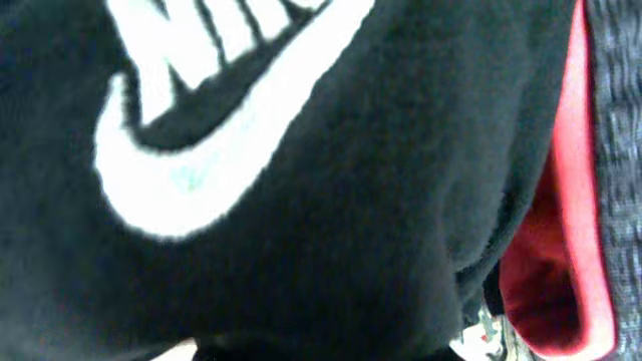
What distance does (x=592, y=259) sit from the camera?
8.0 centimetres

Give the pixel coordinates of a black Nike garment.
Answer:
(302, 202)

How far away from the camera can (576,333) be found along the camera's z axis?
87 mm

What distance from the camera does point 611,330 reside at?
0.081 meters

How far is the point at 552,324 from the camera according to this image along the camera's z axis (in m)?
0.096

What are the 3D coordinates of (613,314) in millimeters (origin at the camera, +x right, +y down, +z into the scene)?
(73, 33, 80)

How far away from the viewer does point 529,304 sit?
0.105 m

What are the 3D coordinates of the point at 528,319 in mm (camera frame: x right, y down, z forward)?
(66, 44, 104)

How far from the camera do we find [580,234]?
0.081m

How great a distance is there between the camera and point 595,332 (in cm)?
8.2

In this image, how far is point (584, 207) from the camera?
0.080 metres
